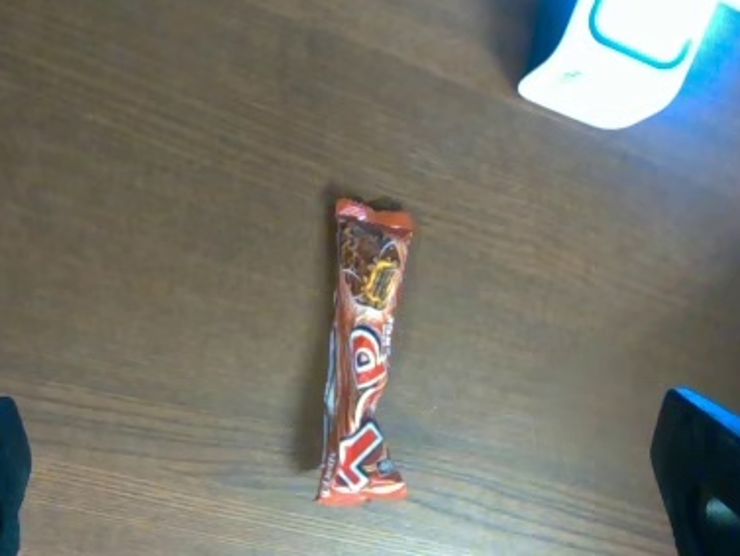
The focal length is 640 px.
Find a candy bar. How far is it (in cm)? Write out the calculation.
Position in the image: (364, 348)
Endpoints: (360, 501), (378, 201)
Apparent size = √((378 − 360)² + (501 − 201)²) = 301 px
Actual size ≈ 17.5 cm
Depth = focal length × actual size ÷ apparent size = 640 × 17.5 ÷ 301 = 37.2 cm
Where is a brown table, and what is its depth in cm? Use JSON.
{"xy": [71, 203], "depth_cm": 35.2}
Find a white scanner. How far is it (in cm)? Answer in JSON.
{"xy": [629, 14], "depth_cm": 38.8}
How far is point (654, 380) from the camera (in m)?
0.454
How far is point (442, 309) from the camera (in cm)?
41.1
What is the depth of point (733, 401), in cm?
47.3
